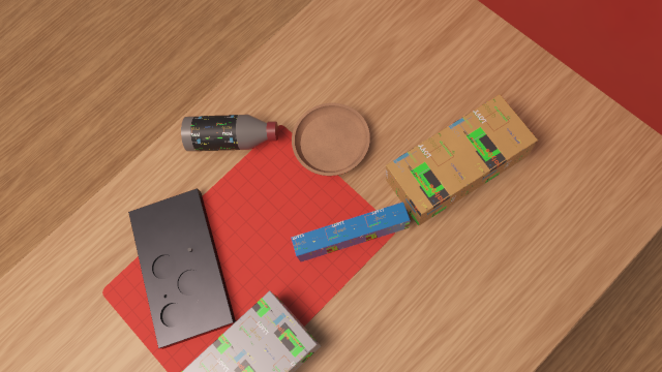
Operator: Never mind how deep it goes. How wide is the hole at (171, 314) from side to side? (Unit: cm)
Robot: 3.4
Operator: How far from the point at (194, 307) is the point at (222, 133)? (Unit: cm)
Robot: 25.7
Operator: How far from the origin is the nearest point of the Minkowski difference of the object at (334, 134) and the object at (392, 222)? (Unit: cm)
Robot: 7.7
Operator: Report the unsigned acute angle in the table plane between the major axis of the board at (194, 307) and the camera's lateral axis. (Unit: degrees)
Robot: 72
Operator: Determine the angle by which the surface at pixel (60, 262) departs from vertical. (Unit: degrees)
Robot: 90
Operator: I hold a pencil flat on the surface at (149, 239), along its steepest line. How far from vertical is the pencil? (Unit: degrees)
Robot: 90
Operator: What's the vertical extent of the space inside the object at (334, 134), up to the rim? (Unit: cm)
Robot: 1.4
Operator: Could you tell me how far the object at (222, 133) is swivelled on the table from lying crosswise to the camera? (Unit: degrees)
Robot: 0
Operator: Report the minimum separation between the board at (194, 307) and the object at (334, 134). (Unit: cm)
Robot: 15.6
